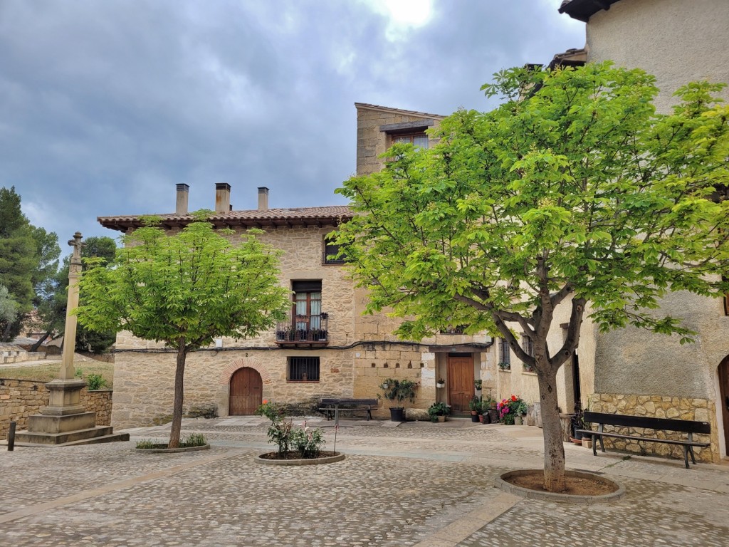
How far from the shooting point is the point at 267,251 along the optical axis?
462 inches

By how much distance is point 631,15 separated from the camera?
1062 cm

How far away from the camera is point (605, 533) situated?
16.6 ft

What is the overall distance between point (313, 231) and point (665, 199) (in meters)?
14.1

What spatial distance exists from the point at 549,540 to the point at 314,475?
395cm

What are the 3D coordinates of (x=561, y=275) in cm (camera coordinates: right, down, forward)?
(273, 3, 680)

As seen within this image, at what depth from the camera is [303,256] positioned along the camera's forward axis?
60.5 ft

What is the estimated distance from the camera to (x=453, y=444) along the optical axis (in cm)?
1122

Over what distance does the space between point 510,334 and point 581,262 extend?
1.91 meters

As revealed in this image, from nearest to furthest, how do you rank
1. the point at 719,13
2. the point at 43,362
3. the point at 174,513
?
1. the point at 174,513
2. the point at 719,13
3. the point at 43,362

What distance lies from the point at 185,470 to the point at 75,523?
10.1 feet

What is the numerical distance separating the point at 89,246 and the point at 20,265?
6.92 metres

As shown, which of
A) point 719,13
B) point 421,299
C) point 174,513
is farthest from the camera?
point 719,13

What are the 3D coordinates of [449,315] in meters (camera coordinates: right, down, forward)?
(1.33, 0.66, 7.69)

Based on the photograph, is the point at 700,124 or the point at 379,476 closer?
the point at 700,124

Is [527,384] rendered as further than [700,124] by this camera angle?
Yes

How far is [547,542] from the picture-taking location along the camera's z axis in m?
4.75

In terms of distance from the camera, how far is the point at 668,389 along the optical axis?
9.19 metres

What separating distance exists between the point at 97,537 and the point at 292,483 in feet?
9.41

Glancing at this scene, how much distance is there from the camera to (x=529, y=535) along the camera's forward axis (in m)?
4.92

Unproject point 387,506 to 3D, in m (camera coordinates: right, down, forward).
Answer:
(0.28, 2.80, 5.91)

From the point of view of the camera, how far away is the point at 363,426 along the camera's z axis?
1512cm

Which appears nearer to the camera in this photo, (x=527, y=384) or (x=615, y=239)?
(x=615, y=239)
